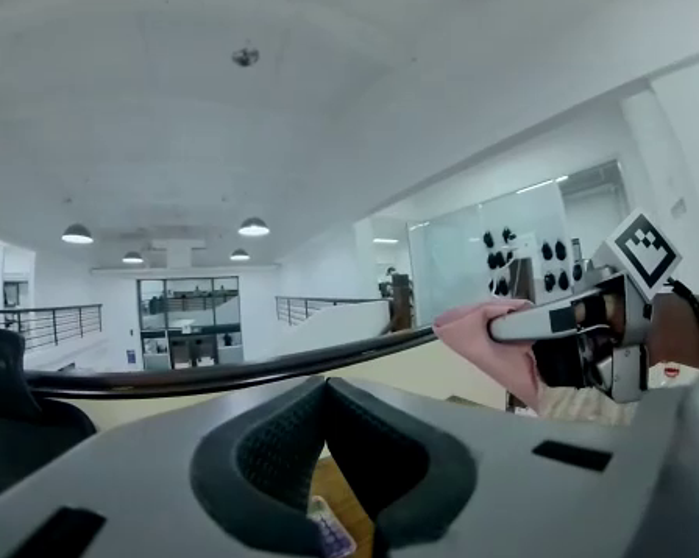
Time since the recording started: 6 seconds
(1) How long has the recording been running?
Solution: The recording has been running for 6 seconds.
(2) How far away from the viewer does the surface at (340, 228) sit in metres? No need to be exact.
Solution: 3.8 m
(3) how about the surface at (244, 102), is it farther than 4 m from the camera
Reply YES or NO.
Solution: NO
(4) Depth of the spot seen at (482, 329) from the viewer in metres? No need to be exact.
Solution: 0.2 m
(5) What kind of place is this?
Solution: A bright, white-walled indoor space with railings
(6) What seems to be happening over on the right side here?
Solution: Gripping a pink cloth
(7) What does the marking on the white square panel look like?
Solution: A black-and-white blocky marker pattern
(8) What's the camera's distance to the surface at (381, 61) in metres? No need to be exact.
Solution: 2.0 m
